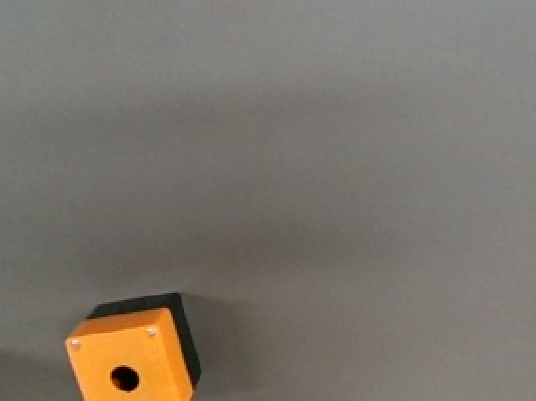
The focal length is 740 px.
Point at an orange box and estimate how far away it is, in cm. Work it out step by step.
Position in the image: (137, 360)
Opposite edges: (76, 380), (195, 346)
Size in pixels = sqrt((195 - 76)^2 + (380 - 346)^2) = 124 px
True size: about 9.1 cm
Depth = focal length * true size / size in pixels = 740 * 9.1 / 124 = 54.3 cm
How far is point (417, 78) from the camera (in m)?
0.542
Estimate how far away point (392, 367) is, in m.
0.610
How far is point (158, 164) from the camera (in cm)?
56.5
